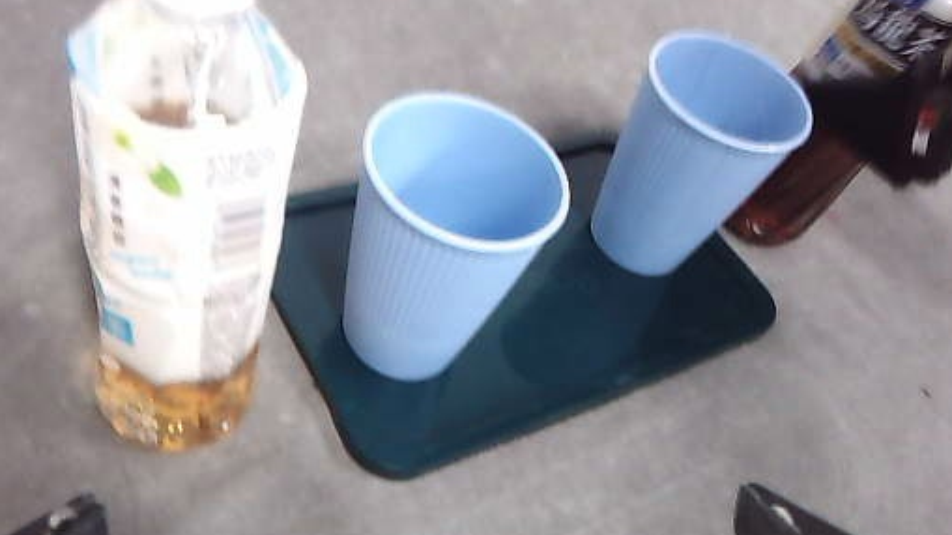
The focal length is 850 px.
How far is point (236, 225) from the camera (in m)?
0.25
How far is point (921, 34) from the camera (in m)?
0.39
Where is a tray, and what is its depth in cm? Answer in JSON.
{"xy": [586, 332], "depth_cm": 43.9}
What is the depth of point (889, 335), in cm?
50.5
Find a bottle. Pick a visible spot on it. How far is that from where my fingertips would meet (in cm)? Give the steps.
Where the fingertips would meet: at (430, 514), depth ≈ 12.3 cm
Bottle: at (187, 83), depth ≈ 22.0 cm
Forward = object depth - fingertip depth = 22.0 - 12.3 = 9.7 cm
Right of the fingertips ≈ -6.2 cm
Down from the fingertips ≈ -8.8 cm
Total distance = √(forward² + right² + down²) = √(9.7² + (-6.2)² + (-8.8)²) = 14.5 cm
